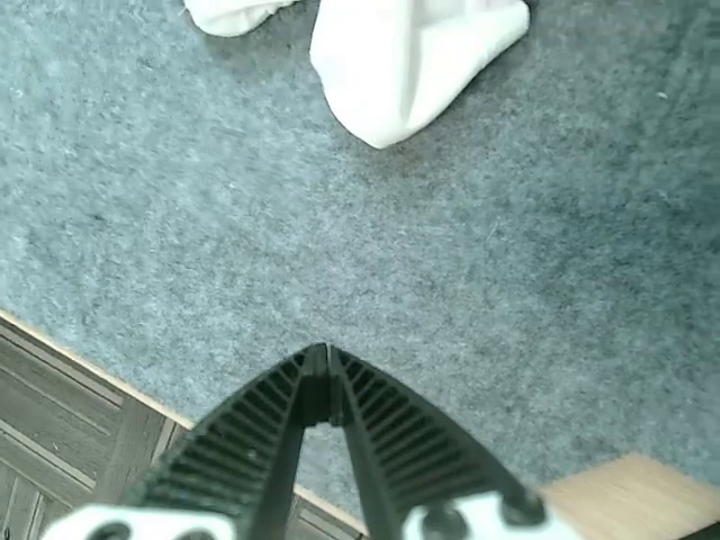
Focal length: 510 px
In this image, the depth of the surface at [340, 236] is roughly 22.9 cm.
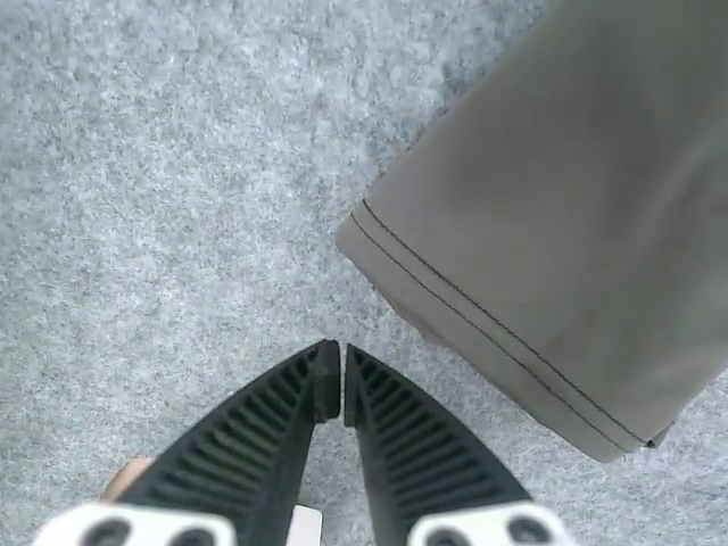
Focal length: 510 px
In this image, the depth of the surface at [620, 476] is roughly 27.2 cm.
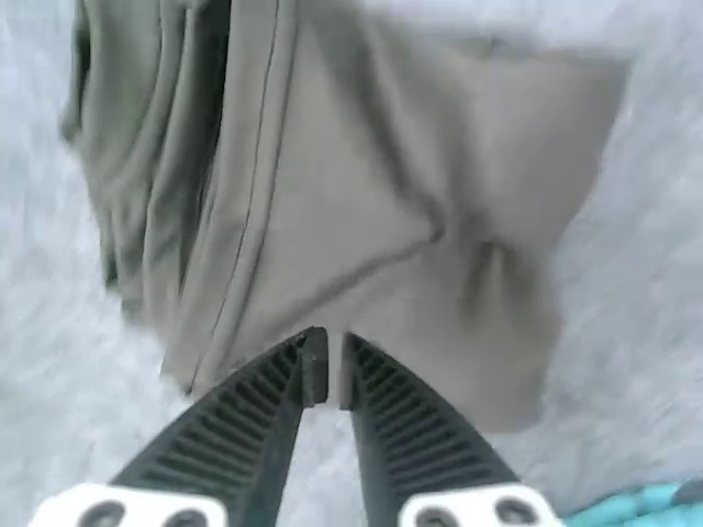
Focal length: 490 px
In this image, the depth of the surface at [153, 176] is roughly 18.4 cm.
